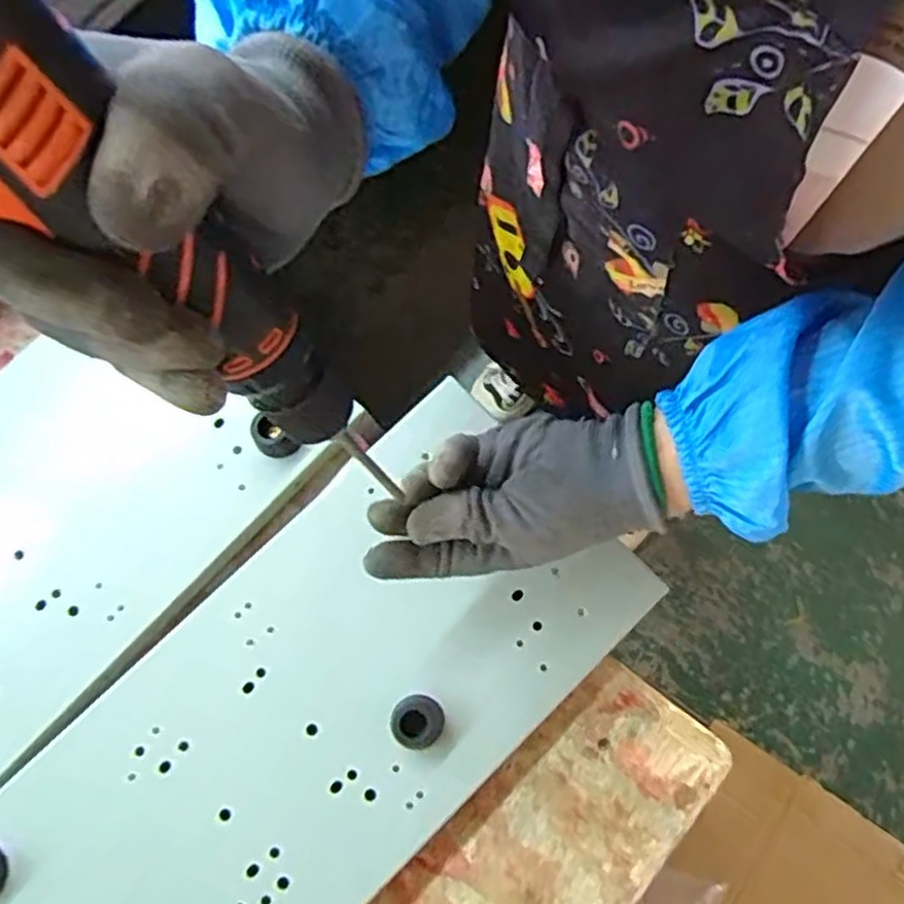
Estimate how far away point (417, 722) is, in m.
0.428
